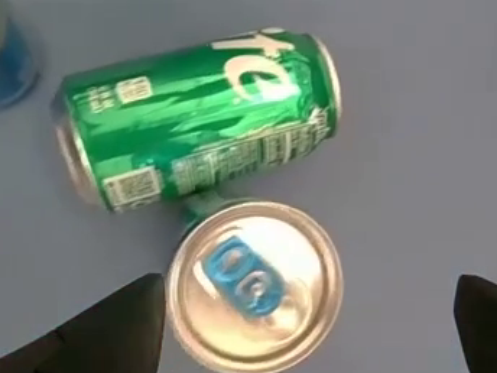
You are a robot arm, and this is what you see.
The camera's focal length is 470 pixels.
(1) How far is the upright blue-and-silver can @ column 253, row 286 from the end effector fingertips? [mm] Digits only.
Solution: 22
